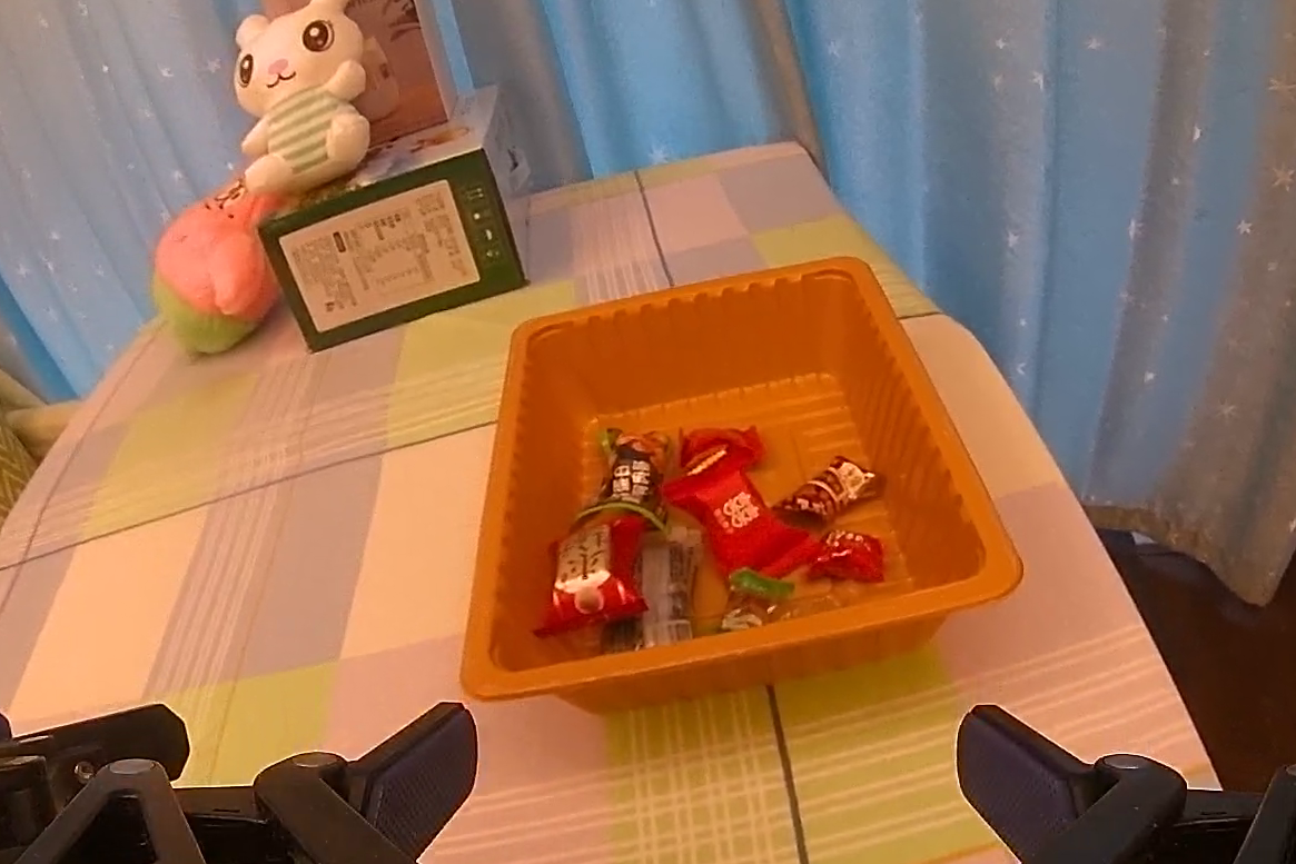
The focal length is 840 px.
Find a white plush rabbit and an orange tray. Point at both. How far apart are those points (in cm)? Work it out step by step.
White plush rabbit: pixel (303, 75), depth ≈ 54.1 cm
Orange tray: pixel (803, 350), depth ≈ 50.0 cm
Difference across the image ≈ 45.8 cm
Depth difference = 54.1 − 50.0 = 4.1 cm
Straight-line distance = √(difference across the image² + depth difference²) = √(45.8² + 4.1²) = 46.0 cm
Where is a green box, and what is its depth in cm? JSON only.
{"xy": [414, 236], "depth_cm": 61.1}
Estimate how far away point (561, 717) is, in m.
0.363
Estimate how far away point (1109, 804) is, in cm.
7.9
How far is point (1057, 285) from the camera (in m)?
0.953
